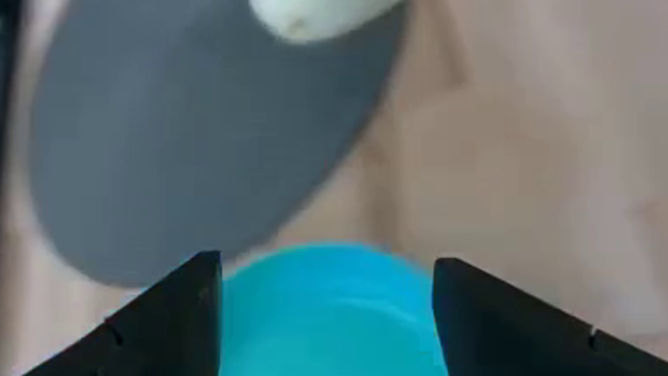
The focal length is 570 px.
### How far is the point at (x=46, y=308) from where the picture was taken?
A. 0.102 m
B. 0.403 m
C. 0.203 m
B

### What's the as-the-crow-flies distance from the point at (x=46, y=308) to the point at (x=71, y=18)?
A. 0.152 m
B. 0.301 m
B

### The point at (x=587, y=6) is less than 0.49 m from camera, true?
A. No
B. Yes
B

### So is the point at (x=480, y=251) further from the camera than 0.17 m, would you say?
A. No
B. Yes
B

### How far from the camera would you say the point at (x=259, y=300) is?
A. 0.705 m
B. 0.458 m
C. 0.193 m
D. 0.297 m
D

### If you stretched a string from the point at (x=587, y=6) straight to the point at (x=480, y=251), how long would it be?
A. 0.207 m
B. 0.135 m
B

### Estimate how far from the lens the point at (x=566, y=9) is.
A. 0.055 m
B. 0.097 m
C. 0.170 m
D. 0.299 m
D

